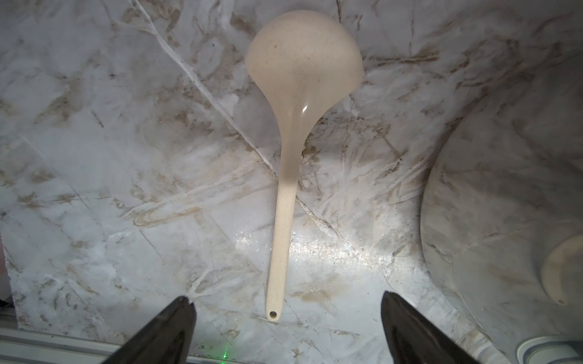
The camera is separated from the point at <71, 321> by 10 inches.
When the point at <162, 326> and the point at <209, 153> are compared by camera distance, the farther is the point at <209, 153>.
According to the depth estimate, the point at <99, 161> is 8 inches from the camera.
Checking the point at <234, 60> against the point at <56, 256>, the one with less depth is the point at <234, 60>.
